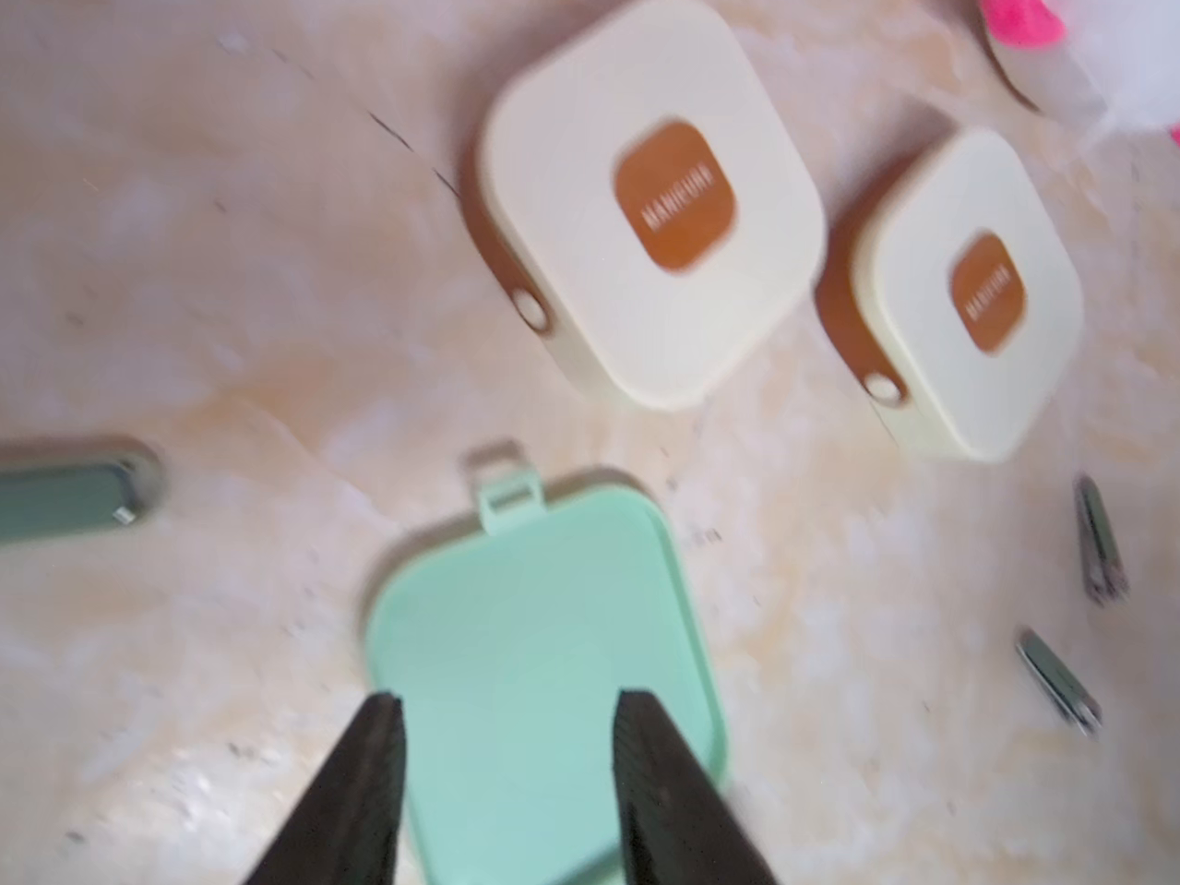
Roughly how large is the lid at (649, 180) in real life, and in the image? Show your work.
True size ≈ 10.4 cm
Edge pixels: (562, 49), (757, 342)
Apparent size = √((757 - 562)² + (342 - 49)²) = 352 px
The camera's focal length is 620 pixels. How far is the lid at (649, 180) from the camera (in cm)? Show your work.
Distance = focal length · true size / apparent size = 620 · 10.4 / 352 = 18.3 cm
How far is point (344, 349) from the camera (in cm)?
18.1
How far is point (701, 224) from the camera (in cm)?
19.5
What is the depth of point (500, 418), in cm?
19.8
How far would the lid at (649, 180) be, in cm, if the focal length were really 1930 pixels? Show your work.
Distance = focal length · true size / apparent size = 1930 · 10.4 / 352 = 57.0 cm
